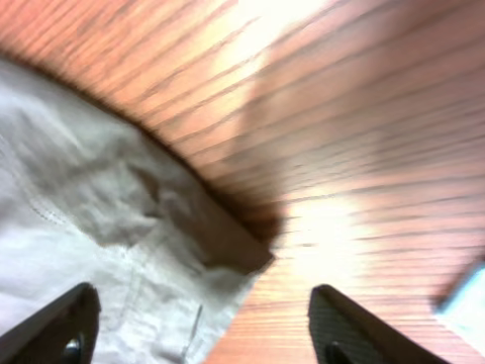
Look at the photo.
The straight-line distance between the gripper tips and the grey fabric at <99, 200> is 10.9 cm.
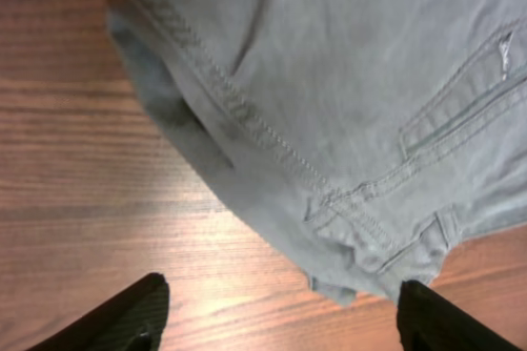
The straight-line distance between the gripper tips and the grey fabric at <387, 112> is 15.1 cm.
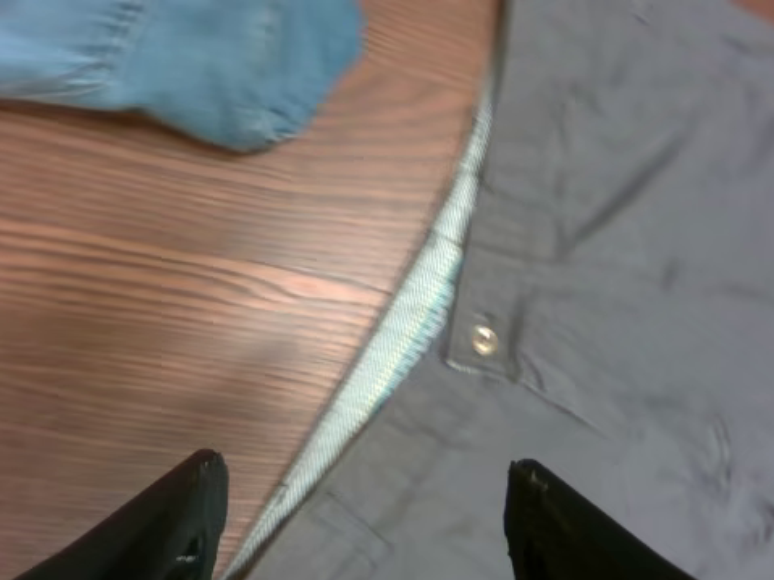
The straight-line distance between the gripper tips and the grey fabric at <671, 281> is 32.0 cm.
